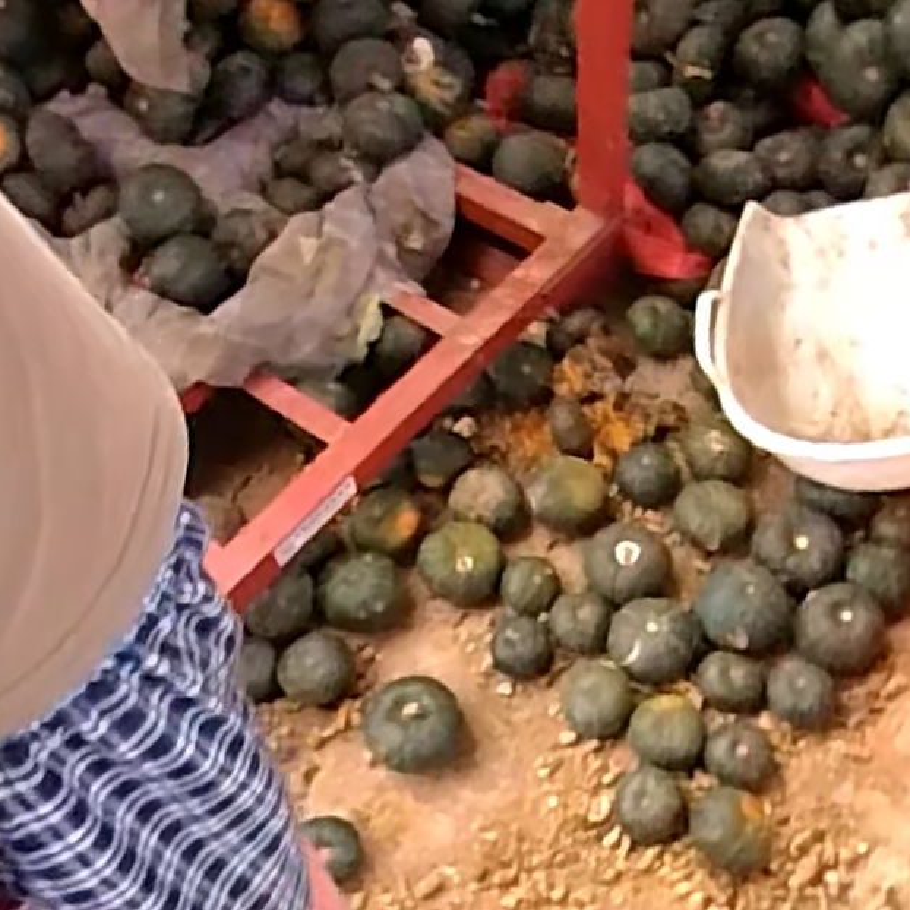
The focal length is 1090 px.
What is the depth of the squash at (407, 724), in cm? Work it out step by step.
Endpoints: (361, 726), (466, 726)
Real size ~ 12.4 cm
Size in the image = 466 - 361 = 105 px
Distance = focal length * real size / size in the image = 1090 * 12.4 / 105 = 128.7 cm
